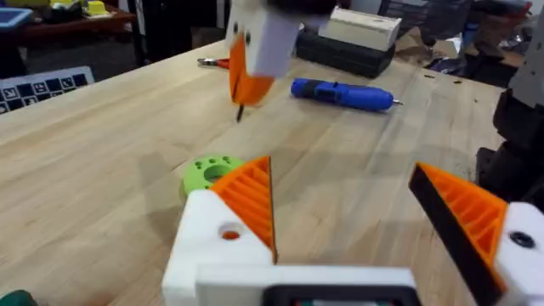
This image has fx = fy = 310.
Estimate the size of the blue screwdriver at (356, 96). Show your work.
Real span ≈ 24.0 cm
Edges: (291, 88), (401, 102)
Span in pixels = √((401 - 291)² + (102 - 88)²) = 111 px
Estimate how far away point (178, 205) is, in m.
0.380
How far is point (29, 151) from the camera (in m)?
0.437
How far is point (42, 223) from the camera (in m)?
0.342
